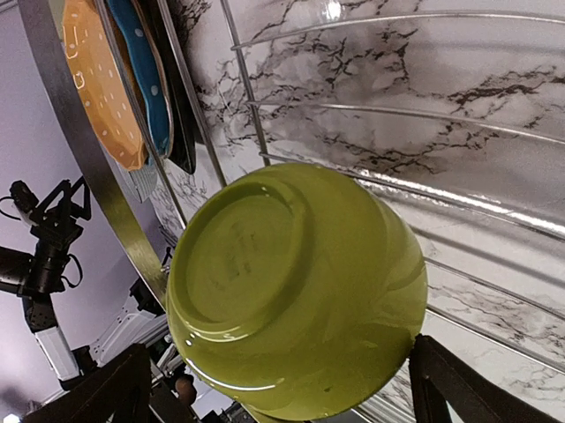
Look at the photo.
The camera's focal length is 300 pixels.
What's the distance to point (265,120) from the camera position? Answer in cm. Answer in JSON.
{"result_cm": 19.2}

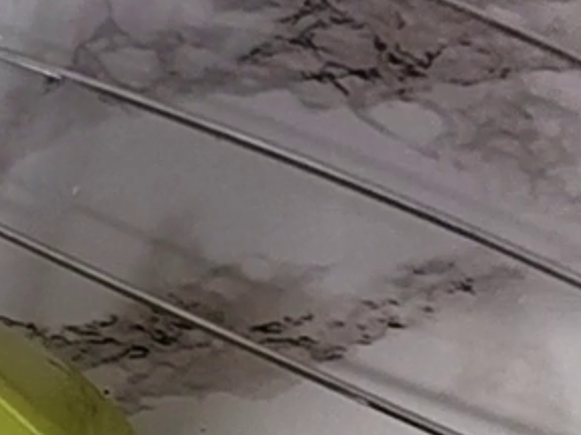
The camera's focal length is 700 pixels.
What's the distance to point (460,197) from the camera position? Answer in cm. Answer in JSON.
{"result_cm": 12.8}

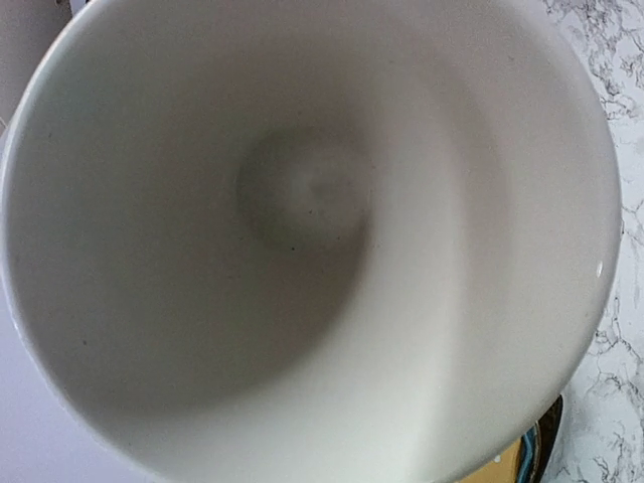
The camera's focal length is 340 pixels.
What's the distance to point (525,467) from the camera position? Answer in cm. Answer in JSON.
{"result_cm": 22.9}

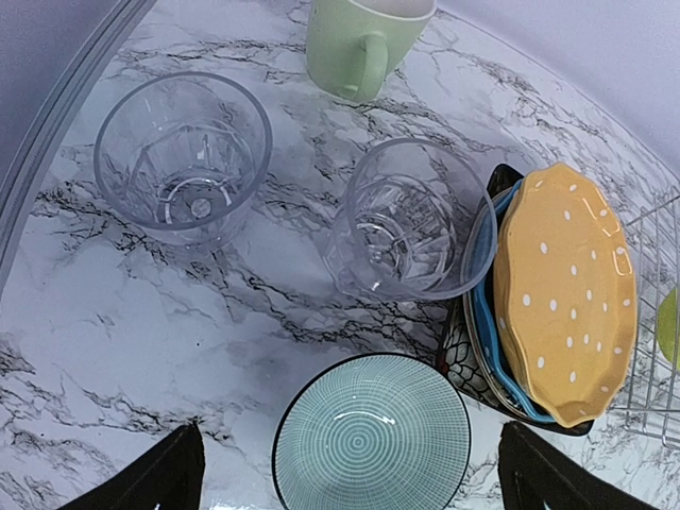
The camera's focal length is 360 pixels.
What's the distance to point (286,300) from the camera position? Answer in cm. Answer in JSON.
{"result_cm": 23.0}

